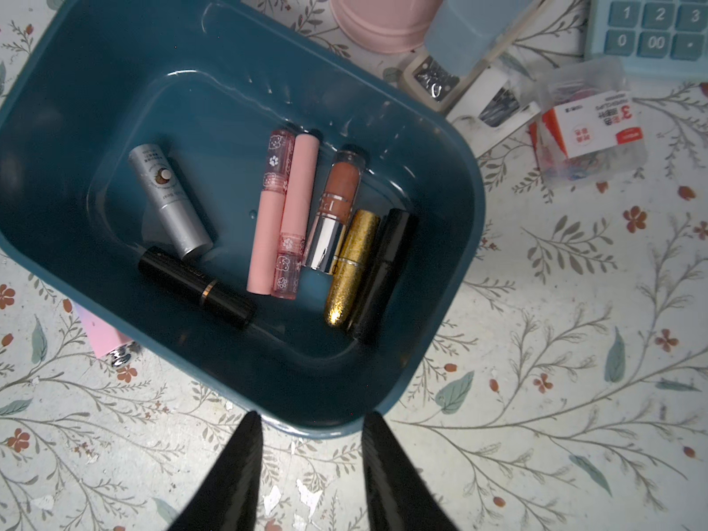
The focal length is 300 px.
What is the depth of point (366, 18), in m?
0.198
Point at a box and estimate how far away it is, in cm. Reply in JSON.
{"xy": [42, 137], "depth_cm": 17.3}
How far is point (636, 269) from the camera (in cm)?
20.8
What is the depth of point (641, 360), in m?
0.204
